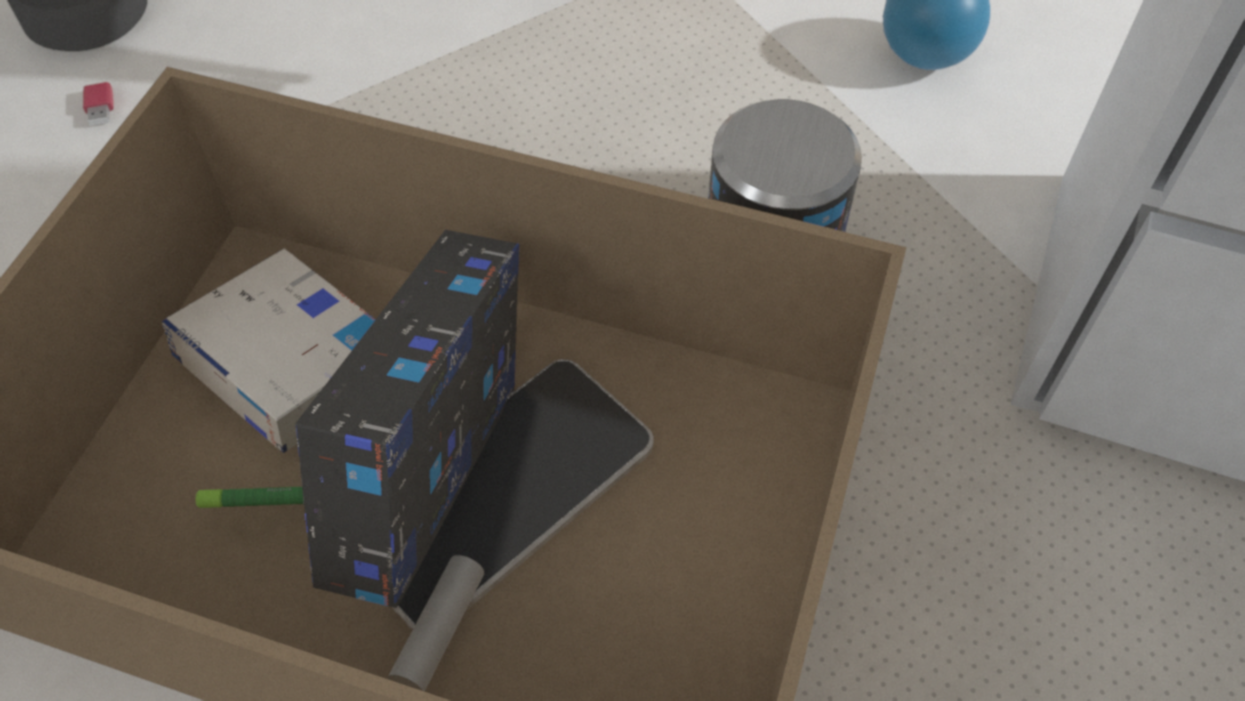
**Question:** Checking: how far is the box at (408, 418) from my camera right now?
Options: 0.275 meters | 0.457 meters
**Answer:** 0.457 meters

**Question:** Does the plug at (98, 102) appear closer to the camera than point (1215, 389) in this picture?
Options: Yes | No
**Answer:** No

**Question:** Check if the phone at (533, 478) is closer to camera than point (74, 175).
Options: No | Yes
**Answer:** Yes

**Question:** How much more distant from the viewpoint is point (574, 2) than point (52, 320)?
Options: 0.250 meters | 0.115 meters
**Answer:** 0.250 meters

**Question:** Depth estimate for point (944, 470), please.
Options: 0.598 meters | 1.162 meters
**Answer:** 0.598 meters

